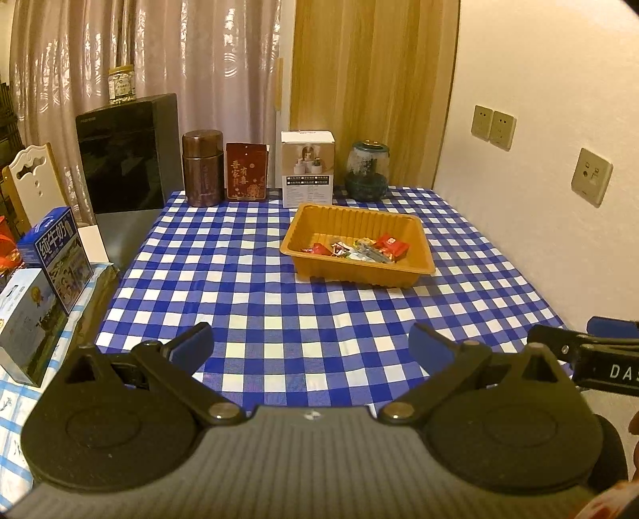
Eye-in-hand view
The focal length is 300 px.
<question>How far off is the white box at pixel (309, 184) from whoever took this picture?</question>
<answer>The camera is 76.2cm from the white box at pixel (309, 184).</answer>
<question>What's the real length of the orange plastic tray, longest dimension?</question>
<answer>Somewhere around 27.4cm.</answer>
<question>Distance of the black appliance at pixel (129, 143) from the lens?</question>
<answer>Around 78.6cm.</answer>
